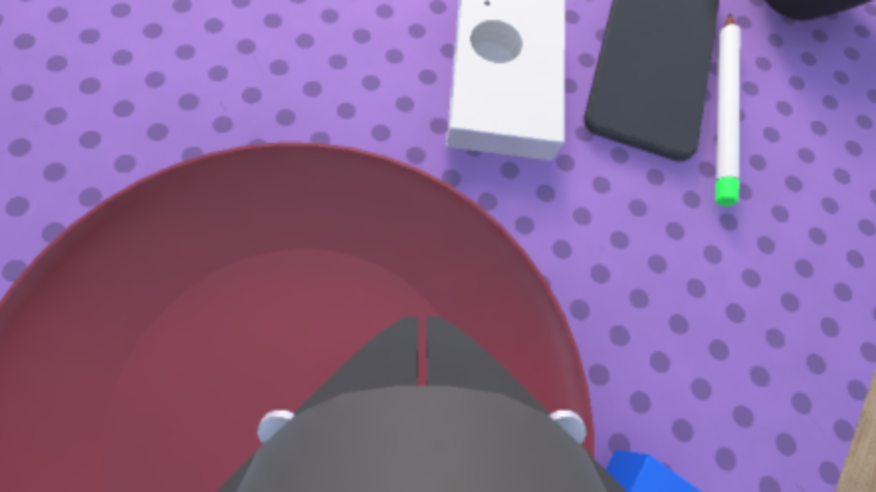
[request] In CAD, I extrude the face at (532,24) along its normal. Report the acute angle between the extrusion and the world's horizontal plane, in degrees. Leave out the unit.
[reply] 90
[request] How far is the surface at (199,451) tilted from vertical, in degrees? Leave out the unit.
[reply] 90
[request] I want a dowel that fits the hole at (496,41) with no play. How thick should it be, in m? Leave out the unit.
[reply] 0.032
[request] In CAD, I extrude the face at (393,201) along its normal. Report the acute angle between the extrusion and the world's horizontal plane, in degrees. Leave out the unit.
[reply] 61
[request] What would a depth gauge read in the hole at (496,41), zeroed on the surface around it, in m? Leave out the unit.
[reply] 0.018
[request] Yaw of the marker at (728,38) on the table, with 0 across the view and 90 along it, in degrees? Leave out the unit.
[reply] 78
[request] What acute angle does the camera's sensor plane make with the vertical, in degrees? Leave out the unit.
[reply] 69
